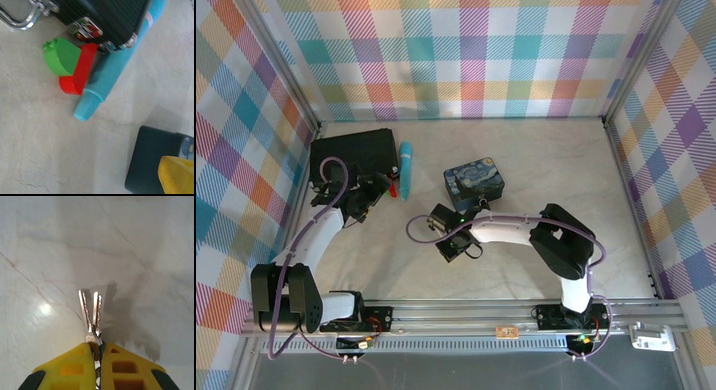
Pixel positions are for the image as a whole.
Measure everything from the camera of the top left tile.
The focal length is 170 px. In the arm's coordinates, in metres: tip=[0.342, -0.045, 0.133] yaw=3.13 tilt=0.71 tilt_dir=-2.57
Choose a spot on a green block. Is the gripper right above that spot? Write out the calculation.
Green block: pixel (62, 55)
Going straight down, the gripper lands at: (13, 127)
Gap right in the image ≈ 0.043 m
Gap up in the image ≈ 0.077 m
Image right, in the arm's axes = (cos(yaw), sin(yaw)) = (cos(3.13), sin(3.13)) = (-1.000, 0.012)
Image up, in the arm's axes = (-sin(yaw), cos(yaw)) = (-0.012, -1.000)
Move = gap right × image right + gap up × image up = 0.043 × (-1.000, 0.012) + 0.077 × (-0.012, -1.000) = (-0.044, -0.076) m
Goal = tip + move = (0.342, -0.045) + (-0.044, -0.076) = (0.298, -0.121) m
Distance to move = √((-0.044)² + (-0.076)²) = 0.088 m
Lined up (within 0.02 m)? 0.088 ≥ 0.02, so no
